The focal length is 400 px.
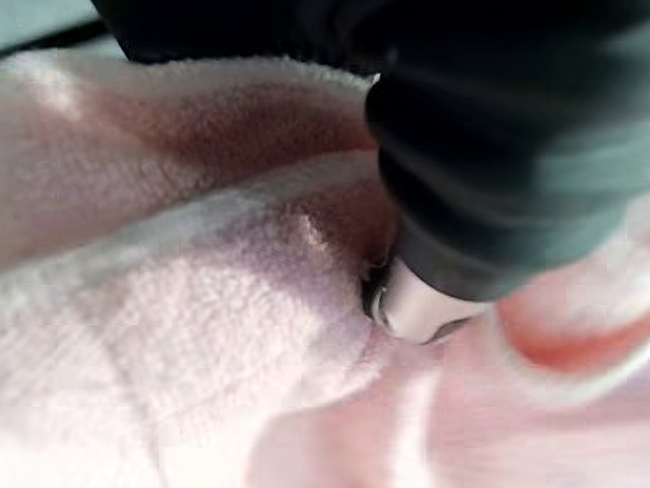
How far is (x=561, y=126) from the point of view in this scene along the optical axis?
53mm

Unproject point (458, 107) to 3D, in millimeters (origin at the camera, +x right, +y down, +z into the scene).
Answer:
(20, -21, 62)

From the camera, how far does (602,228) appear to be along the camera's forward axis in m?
0.08

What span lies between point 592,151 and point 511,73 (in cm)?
1.6

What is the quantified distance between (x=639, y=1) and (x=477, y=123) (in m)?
0.02

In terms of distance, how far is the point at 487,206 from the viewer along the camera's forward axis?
0.07 m

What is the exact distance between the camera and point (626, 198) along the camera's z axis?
0.225 feet

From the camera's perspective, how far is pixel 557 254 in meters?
0.08

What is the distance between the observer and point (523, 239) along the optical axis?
77 mm

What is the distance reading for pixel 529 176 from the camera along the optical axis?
6.1 centimetres

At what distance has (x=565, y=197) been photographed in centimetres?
6.4

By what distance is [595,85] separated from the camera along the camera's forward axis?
0.152 ft

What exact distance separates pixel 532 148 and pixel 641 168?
0.053ft

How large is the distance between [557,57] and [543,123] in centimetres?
1.0

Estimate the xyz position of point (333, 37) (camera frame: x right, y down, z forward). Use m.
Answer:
(0.002, -0.037, 0.071)

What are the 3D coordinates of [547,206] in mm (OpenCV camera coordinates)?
(36, -6, 66)

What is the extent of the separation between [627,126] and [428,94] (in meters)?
0.03
